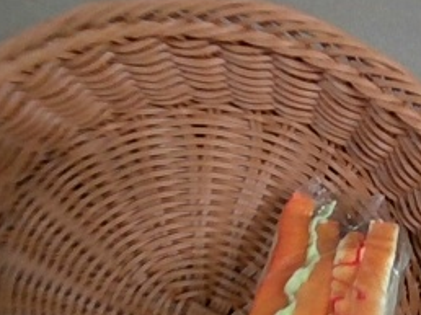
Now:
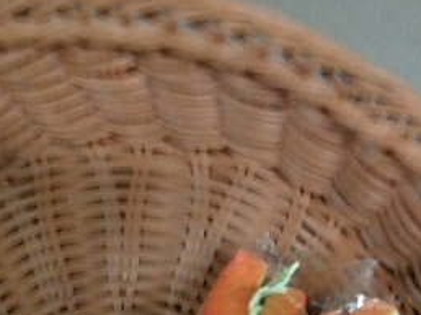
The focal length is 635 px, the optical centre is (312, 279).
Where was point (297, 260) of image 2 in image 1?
[331, 196]
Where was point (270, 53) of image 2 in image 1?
[313, 43]
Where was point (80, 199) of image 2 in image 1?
[170, 145]
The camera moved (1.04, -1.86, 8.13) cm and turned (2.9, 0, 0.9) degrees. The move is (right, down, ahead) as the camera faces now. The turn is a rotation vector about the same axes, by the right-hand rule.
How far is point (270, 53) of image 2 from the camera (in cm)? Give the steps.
Same point in image 1: (313, 43)
Lens distortion: small
With the camera's turn undone = (313, 43) rotated by (-2.9, 0, -0.9) degrees = (310, 79)
Disparity in x = 310 − 270 = 40 px
Pixels from centre = 310 − 312 = -2 px
Depth = (focal length × move right − pixels from centre × move ahead) / disparity = (635 × 1.04 − (-2) × 8.13) / 40 = (660.4 − (-16.26)) / 40 = 676.66 / 40 = 16.9 cm
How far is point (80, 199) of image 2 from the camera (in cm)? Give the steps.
Same point in image 1: (170, 145)
Lens distortion: small
With the camera's turn undone = (170, 145) rotated by (-2.9, 0, -0.9) degrees = (169, 180)
Disparity in x = 169 − 80 = 89 px
Pixels from centre = 169 − 312 = -143 px
Depth = (focal length × move right − pixels from centre × move ahead) / disparity = (635 × 1.04 − (-143) × 8.13) / 89 = (660.4 − (-1162.59)) / 89 = 1822.99 / 89 = 20.5 cm
